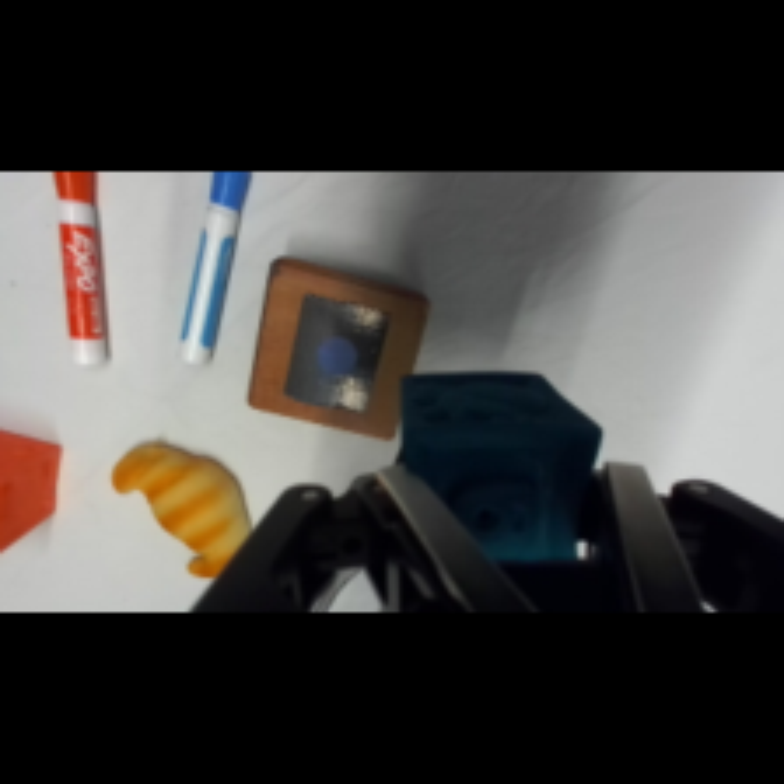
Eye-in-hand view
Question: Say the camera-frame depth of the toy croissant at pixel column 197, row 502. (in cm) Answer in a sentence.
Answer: From the viewpoint of this photo, the toy croissant at pixel column 197, row 502 is 28.3 cm away.

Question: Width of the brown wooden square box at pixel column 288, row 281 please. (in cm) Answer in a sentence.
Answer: A gripper closing on the brown wooden square box at pixel column 288, row 281 needs an opening of about 8.8 cm.

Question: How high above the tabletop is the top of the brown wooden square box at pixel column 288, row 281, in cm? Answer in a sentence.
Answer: Measured up from the tabletop, the highest point of the brown wooden square box at pixel column 288, row 281 is at 3.8 cm.

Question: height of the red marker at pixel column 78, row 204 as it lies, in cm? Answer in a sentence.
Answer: The red marker at pixel column 78, row 204 stands 1.6 cm high.

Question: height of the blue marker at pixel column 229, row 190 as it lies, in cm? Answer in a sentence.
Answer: As it sits, the blue marker at pixel column 229, row 190 is 1.6 cm tall.

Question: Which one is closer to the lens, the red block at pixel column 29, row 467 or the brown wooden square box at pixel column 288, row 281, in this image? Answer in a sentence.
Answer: In the comparison between the red block at pixel column 29, row 467 and the brown wooden square box at pixel column 288, row 281, the closer to the camera is the brown wooden square box.

